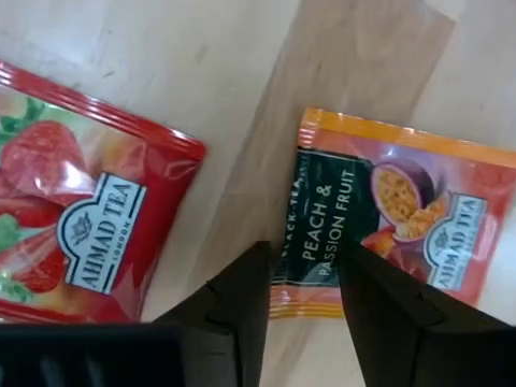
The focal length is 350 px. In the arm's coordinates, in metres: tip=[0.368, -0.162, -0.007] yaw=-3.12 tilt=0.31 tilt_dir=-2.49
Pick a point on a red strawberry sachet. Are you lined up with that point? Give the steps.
Red strawberry sachet: at (51, 204)
Spot straight below the gripper: (306, 257)
Error right in the image ~ -0.070 m
Error up in the image ~ 0.022 m
Image right, in the arm's axes = (cos(yaw), sin(yaw)) = (cos(-3.12), sin(-3.12)) = (-1.000, -0.022)
Image up, in the arm's axes = (-sin(yaw), cos(yaw)) = (0.022, -1.000)
Move = error right * image right + error up * image up = -0.070 * (-1.000, -0.022) + 0.022 * (0.022, -1.000) = (0.070, -0.020) m
Goal = tip + move = (0.368, -0.162) + (0.070, -0.020) = (0.438, -0.182) m
Distance to move = sqrt(0.070**2 + (-0.020)**2) = 0.073 m
Lined up (within 0.02 m)? 0.073 >= 0.02, so no
